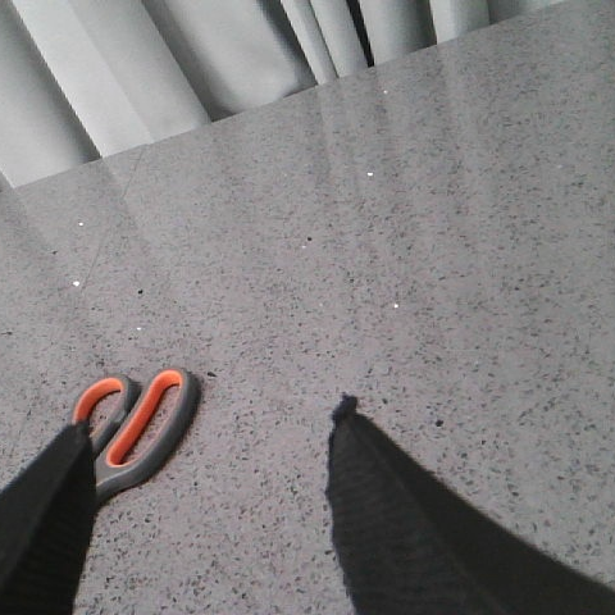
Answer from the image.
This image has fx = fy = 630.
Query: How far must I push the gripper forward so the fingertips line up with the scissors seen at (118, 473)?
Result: 15.8 centimetres
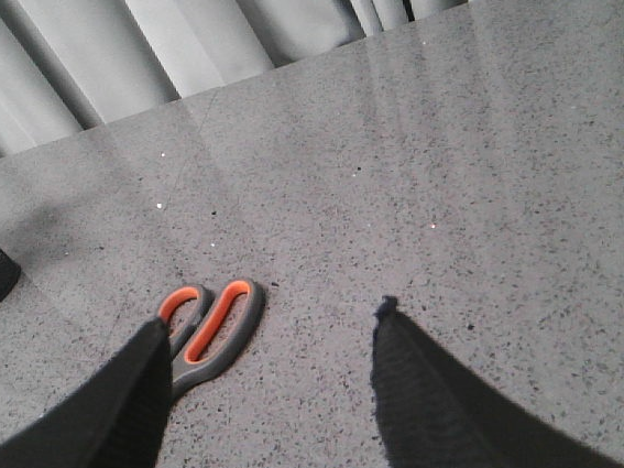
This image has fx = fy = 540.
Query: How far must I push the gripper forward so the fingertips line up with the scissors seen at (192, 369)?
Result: 15.7 centimetres
